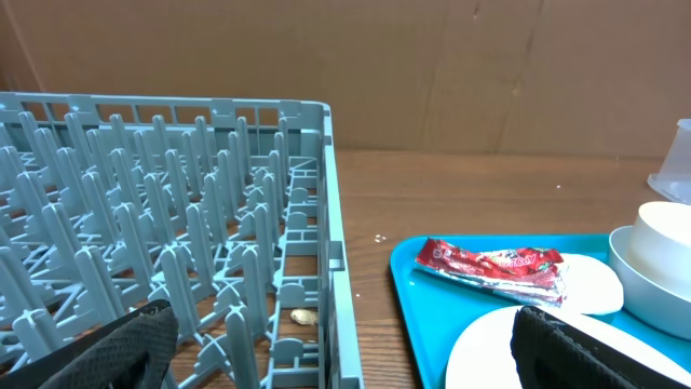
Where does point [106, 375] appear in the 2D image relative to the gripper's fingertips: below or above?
below
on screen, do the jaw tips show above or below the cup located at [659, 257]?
below
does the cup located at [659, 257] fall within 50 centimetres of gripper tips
yes
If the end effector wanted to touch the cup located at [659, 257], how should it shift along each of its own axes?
right: 25.3 centimetres, down: 9.6 centimetres, forward: 16.0 centimetres
